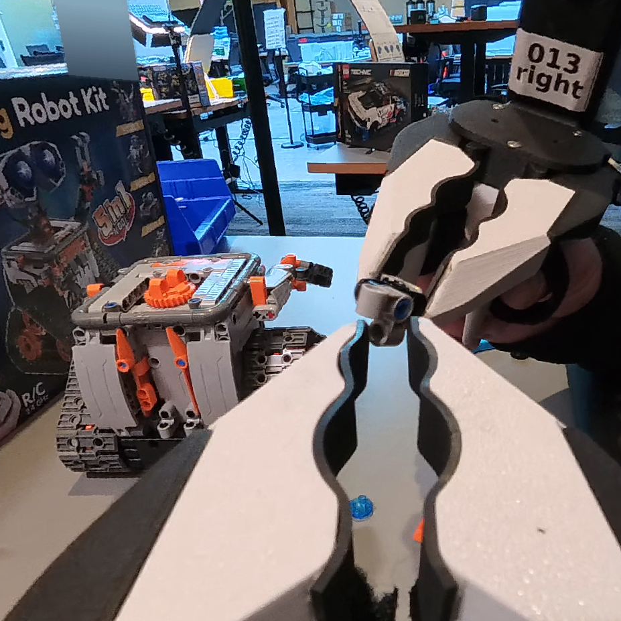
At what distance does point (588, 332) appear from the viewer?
1.018 ft

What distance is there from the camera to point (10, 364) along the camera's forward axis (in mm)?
425

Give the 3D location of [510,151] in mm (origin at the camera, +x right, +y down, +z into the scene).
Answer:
(88, -67, 232)

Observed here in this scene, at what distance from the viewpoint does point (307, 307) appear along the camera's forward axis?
1.884 ft

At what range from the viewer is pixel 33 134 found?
1.454ft

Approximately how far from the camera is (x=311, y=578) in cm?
6.6

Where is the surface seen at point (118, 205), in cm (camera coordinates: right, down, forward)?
(-16.5, -8.9, 53.2)

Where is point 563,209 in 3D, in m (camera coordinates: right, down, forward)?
(0.099, -0.039, 0.203)

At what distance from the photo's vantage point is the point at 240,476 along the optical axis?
84mm

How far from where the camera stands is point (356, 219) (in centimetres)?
350.1

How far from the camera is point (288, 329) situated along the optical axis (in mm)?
352

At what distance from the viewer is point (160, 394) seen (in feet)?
1.124
